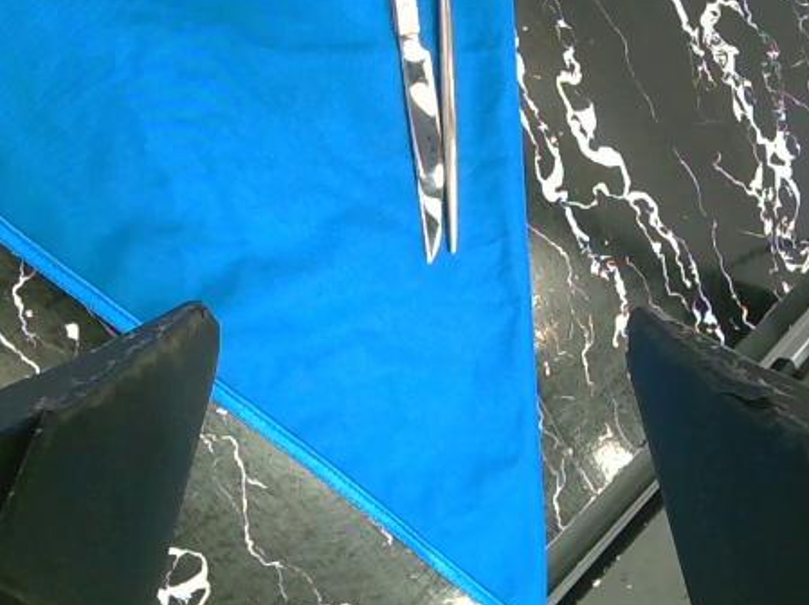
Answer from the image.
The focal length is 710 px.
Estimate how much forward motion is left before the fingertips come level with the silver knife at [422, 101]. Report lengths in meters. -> 0.214 meters
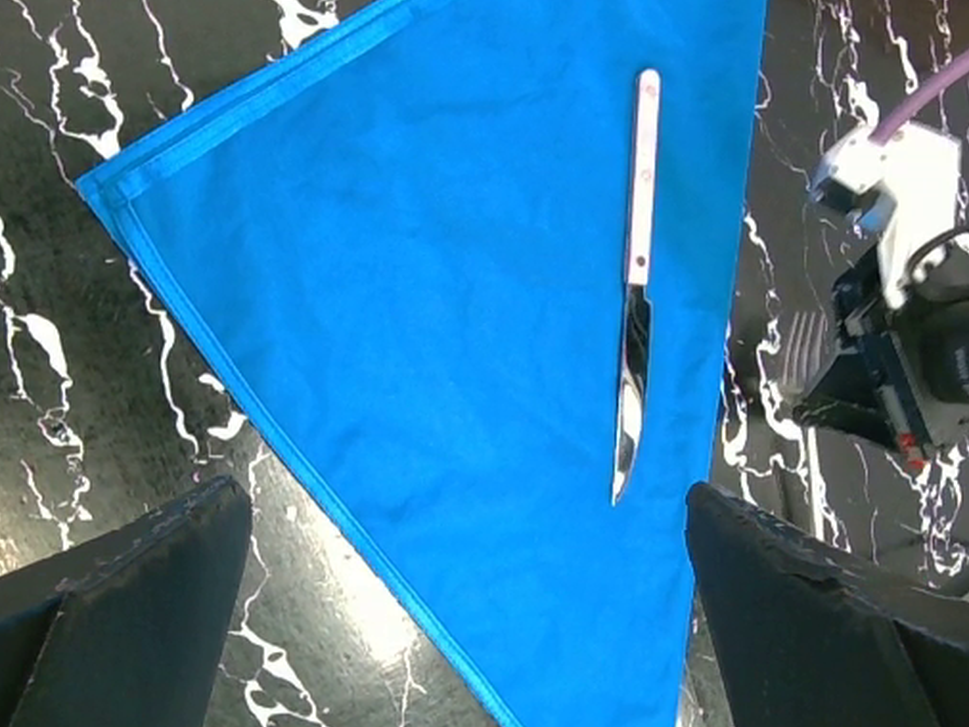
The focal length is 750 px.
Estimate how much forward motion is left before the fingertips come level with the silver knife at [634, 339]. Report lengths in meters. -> 0.210 meters
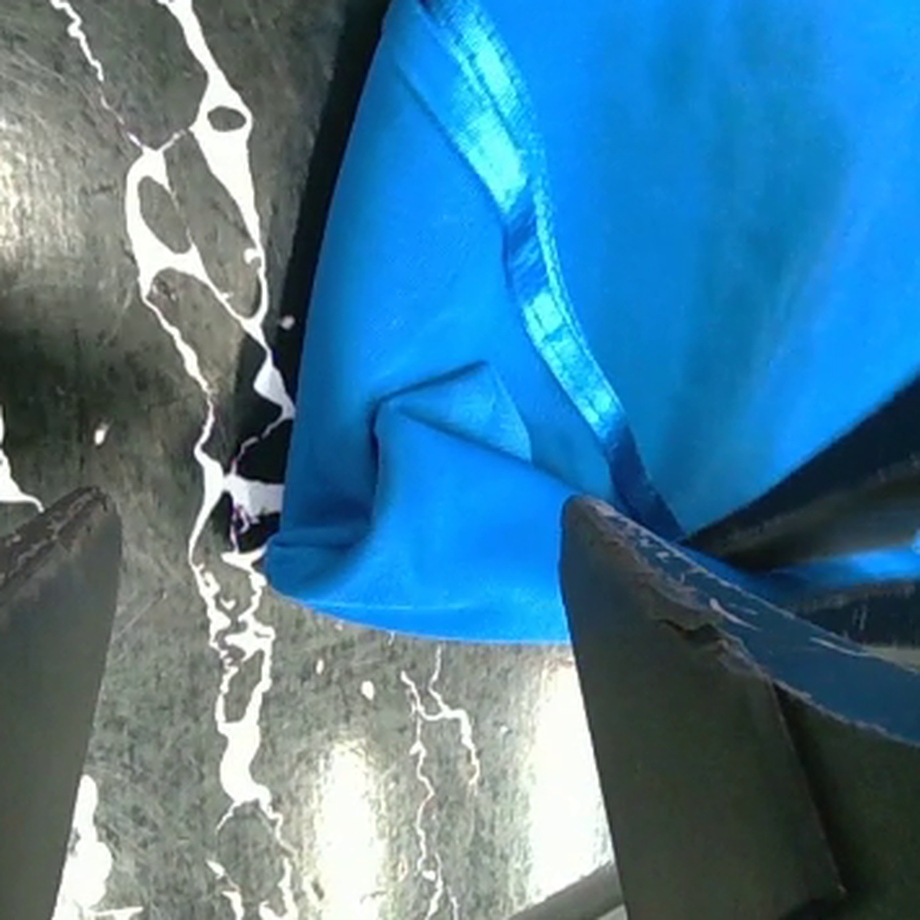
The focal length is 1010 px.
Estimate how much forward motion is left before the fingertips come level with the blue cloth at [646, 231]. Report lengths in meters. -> 0.095 meters
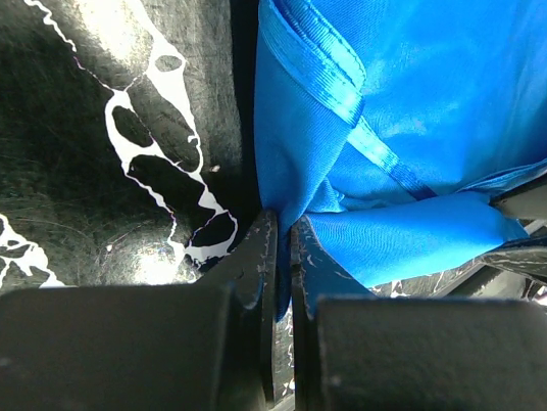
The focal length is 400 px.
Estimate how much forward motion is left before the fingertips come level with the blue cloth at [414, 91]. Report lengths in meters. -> 0.058 meters
